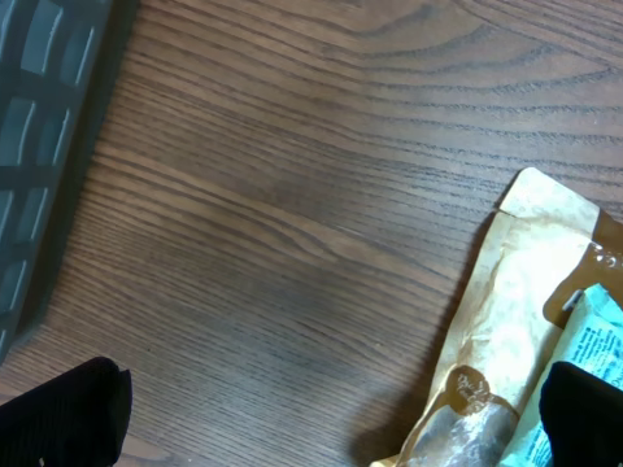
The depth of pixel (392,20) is 21.4 centimeters.
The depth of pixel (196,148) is 23.6 centimeters.
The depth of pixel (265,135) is 23.0 centimeters.
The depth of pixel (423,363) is 23.3 centimeters.
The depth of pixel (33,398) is 7.2 centimeters.
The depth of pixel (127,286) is 25.1 centimeters.
